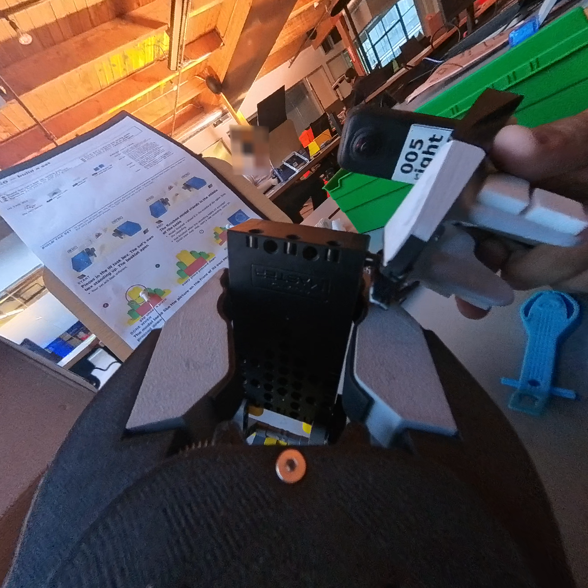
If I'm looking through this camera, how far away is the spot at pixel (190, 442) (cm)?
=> Approx. 6.4 cm
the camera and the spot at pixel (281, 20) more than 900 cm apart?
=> No
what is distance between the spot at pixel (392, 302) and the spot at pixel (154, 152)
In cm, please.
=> Approx. 52.7 cm
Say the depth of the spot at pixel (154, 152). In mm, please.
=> Approx. 451 mm
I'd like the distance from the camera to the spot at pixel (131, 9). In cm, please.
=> Approx. 339.6 cm
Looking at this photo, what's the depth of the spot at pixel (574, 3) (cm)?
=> Approx. 39.7 cm
